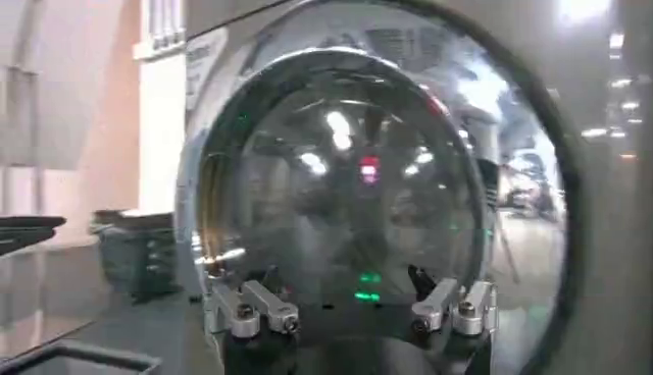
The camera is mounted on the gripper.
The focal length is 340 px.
hey which is further back, the spot at (x=291, y=140) or the spot at (x=71, y=50)
Answer: the spot at (x=71, y=50)
How far back from the lens is the spot at (x=155, y=264) in mm?
Answer: approximately 1561 mm
How far does the spot at (x=188, y=197) lie from the point of view of this shot in mm?
Answer: approximately 561 mm
How far would I have to move to get from the spot at (x=291, y=140) to the spot at (x=188, y=197) in a straight line in mm?
Answer: approximately 203 mm
the spot at (x=405, y=63) or the spot at (x=61, y=140) nearer to camera
Answer: the spot at (x=405, y=63)
please estimate depth for the spot at (x=580, y=275)
Report lengths in mm.
Answer: approximately 331 mm
Let me check the distance from the spot at (x=580, y=275) to the spot at (x=155, y=264). Report lengths in mm.
Answer: approximately 1643 mm
The spot at (x=61, y=140) is how far from the spot at (x=405, y=63) in mm?
Answer: approximately 1594 mm
